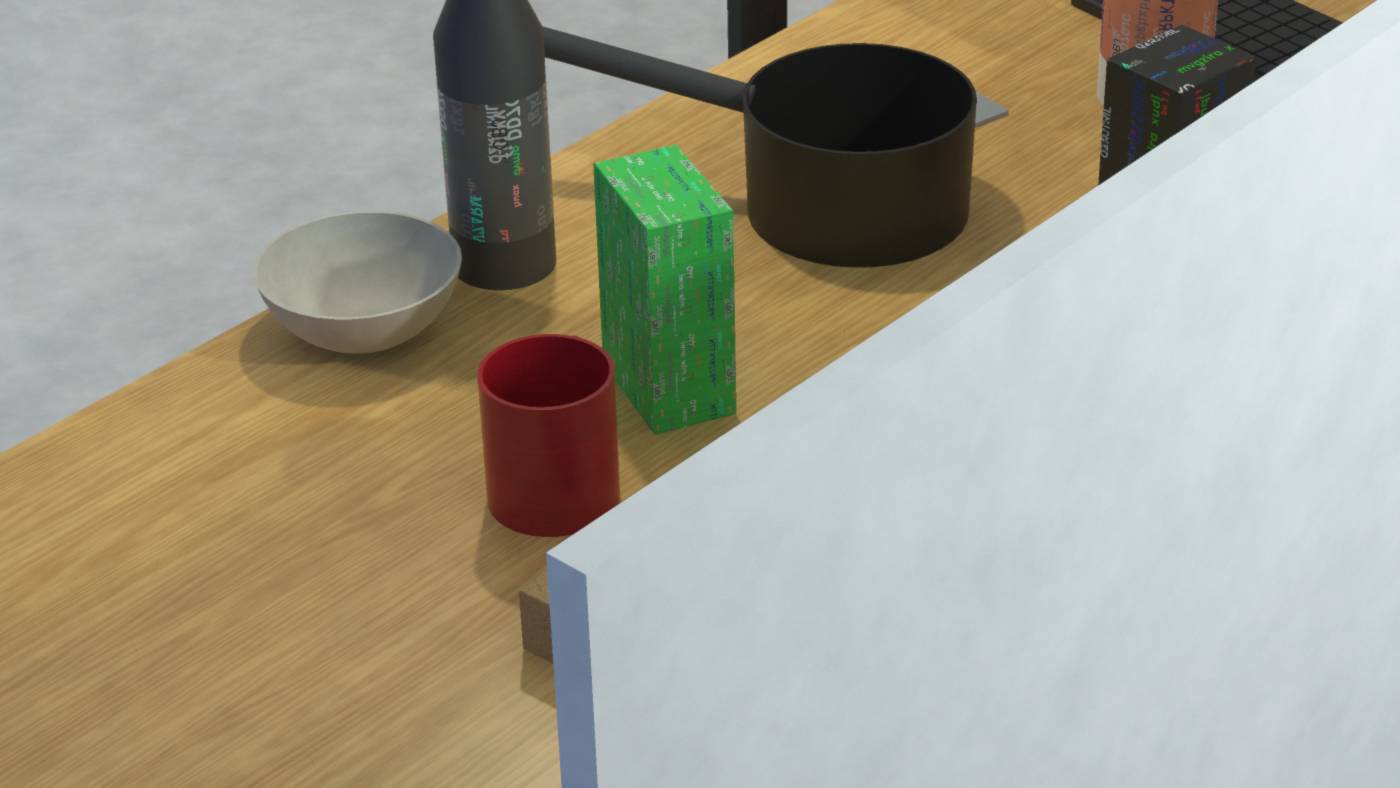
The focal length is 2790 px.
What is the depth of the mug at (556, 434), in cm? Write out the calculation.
Real size ≈ 8.3 cm
Opposite edges: (482, 438), (616, 432)
Size in pixels = √((616 − 482)² + (438 − 432)²) = 134 px
Distance from the camera = focal length × real size ÷ size in pixels = 2790 × 8.3 ÷ 134 = 172.8 cm
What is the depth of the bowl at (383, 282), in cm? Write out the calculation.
Real size ≈ 14.5 cm
Opposite edges: (255, 282), (456, 282)
Size in pixels = 456 − 255 = 201 px
Distance from the camera = focal length × real size ÷ size in pixels = 2790 × 14.5 ÷ 201 = 201.3 cm
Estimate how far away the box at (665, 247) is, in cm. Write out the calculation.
Real size ≈ 18.5 cm
Opposite edges: (661, 148), (674, 429)
Size in pixels = √((674 − 661)² + (429 − 148)²) = 281 px
Distance from the camera = focal length × real size ÷ size in pixels = 2790 × 18.5 ÷ 281 = 183.7 cm
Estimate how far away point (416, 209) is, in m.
3.51
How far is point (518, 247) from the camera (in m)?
1.98
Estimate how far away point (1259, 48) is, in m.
2.24
